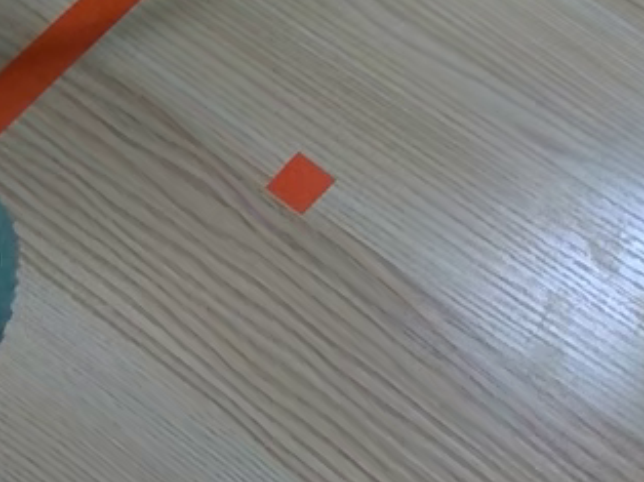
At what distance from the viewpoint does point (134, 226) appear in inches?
12.52

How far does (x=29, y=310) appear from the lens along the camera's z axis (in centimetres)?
30.8

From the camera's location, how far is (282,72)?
0.338 m

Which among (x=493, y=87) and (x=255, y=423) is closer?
(x=255, y=423)

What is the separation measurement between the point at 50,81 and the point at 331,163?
0.392 ft

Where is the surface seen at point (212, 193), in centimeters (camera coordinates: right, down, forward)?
(-4.2, -1.9, 32.2)

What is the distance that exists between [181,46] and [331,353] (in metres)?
0.144

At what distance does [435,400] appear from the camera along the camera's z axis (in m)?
0.295

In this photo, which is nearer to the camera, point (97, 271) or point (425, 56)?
point (97, 271)

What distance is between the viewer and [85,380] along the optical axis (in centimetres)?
30.0

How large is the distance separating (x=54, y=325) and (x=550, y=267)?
188 millimetres

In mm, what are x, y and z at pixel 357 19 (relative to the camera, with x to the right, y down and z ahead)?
(16, -96, 346)

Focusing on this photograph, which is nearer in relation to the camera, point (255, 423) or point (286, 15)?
point (255, 423)

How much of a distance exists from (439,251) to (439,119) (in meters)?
0.057

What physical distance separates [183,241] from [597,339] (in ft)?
0.536

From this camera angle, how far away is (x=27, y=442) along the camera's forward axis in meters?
0.294

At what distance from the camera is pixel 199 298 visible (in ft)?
1.013

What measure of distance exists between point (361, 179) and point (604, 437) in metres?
0.135

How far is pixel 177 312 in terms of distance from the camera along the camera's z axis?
0.307 metres

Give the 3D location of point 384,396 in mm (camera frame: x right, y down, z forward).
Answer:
(23, 57, 296)

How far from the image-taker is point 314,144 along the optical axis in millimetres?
328
